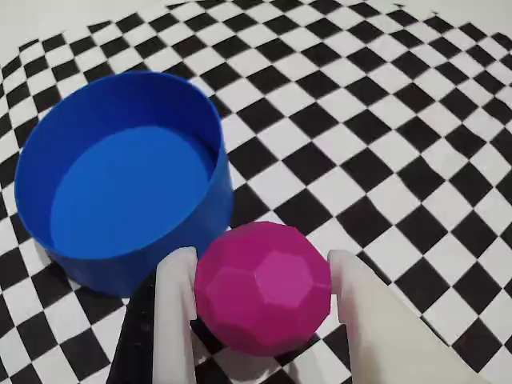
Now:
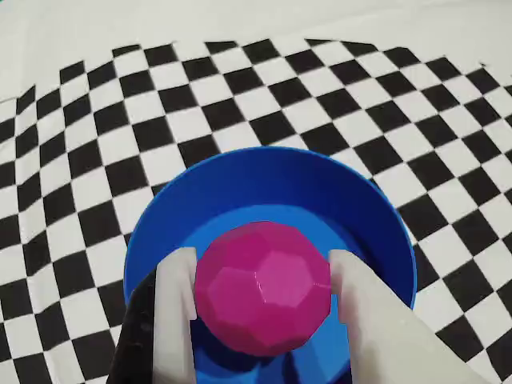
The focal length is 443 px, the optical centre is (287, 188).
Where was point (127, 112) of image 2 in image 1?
[29, 88]
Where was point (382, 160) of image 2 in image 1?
[223, 79]
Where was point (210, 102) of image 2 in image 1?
[90, 67]
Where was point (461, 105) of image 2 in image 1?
[302, 27]
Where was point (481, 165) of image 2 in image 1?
[319, 69]
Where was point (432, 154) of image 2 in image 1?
[270, 68]
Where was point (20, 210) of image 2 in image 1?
out of view
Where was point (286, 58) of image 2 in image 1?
[149, 22]
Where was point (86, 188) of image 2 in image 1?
[1, 148]
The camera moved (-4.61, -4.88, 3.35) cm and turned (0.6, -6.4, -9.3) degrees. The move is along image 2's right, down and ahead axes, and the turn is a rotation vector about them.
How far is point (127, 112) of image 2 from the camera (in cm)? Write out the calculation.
Same point in image 1: (29, 88)
Lens distortion: too large to triangulate
Depth by eye: about 22.7 cm
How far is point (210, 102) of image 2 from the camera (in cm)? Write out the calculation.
Same point in image 1: (90, 67)
Lens distortion: too large to triangulate
Depth by eye: about 23.7 cm
